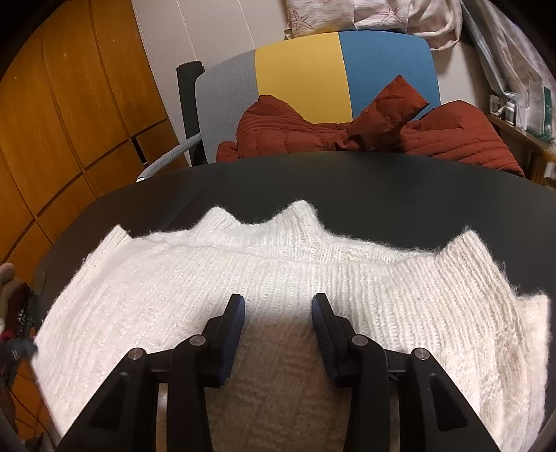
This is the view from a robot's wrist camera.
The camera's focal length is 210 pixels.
- What distance is there between the round black table @ (382, 184) and the surface at (154, 109), in centimeters? Use a full sentence.
- The round black table @ (382, 184) and the surface at (154, 109) are 156.6 cm apart.
- the camera and the white ribbed knit sweater @ (278, 278) less than 7 cm apart?
- no
- Can you measure the white ribbed knit sweater @ (278, 278) to the surface at (202, 152), in centimeters? Use a full sentence.
- The estimated distance from the surface at (202, 152) to the white ribbed knit sweater @ (278, 278) is 113.6 cm.
- how far away is the round black table @ (382, 184) from the camera in this shot
Use centimeters. Use a full sentence.
- The z-distance from the camera to the round black table @ (382, 184) is 23.8 cm.
- Could you work out the distance between the surface at (164, 371) and the surface at (119, 102), in centimeters? Use a full sentence.
- Between the surface at (164, 371) and the surface at (119, 102), the distance is 150.8 cm.
- distance camera the surface at (202, 152)
Use centimeters. Use a full sentence.
- The surface at (202, 152) lies at roughly 105.8 cm from the camera.
- From this vantage point, how far off is the surface at (285, 317), in centimeters? Use a full sentence.
- Along the camera's viewing axis, the surface at (285, 317) is 11.6 cm out.
